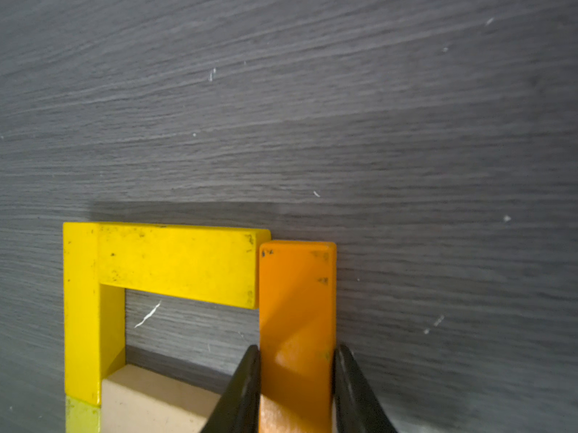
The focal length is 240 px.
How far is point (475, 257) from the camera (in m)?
0.083
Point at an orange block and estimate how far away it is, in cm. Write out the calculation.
Position in the image: (297, 299)
Endpoints: (260, 336), (335, 336)
Size in the image = 335 − 260 = 75 px
Physical size ≈ 2.7 cm
Distance from the camera = focal length × physical size ÷ size in the image = 240 × 2.7 ÷ 75 = 8.6 cm
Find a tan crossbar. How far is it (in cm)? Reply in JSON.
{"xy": [146, 398], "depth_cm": 11.7}
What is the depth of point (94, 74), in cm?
14.5
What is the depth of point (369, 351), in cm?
9.5
